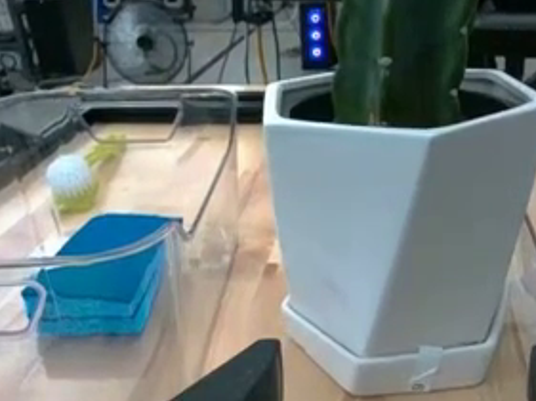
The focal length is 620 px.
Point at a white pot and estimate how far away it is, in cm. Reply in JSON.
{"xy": [399, 199], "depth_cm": 26.4}
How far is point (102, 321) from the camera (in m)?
0.346
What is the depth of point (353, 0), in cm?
25.9
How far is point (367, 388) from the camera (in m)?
0.321
